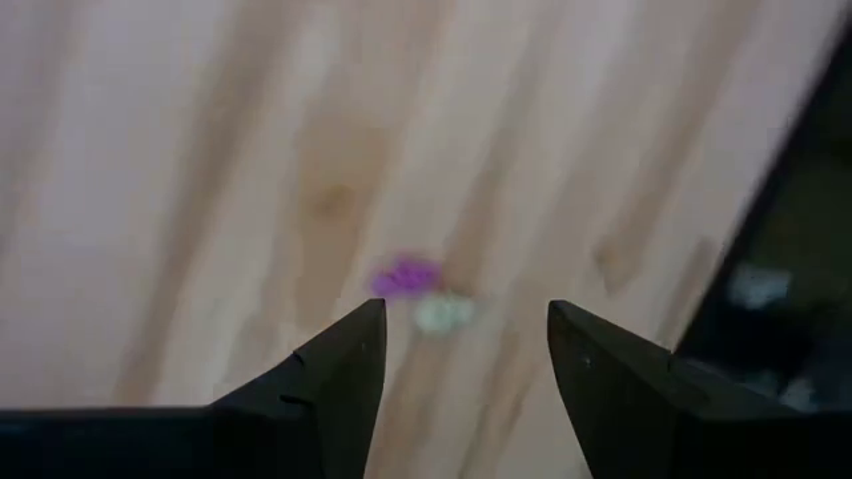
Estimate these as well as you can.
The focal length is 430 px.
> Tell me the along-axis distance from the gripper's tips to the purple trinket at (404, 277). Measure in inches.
4.3 in
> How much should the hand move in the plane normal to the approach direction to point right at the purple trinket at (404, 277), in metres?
left 0.024 m, then down 0.038 m
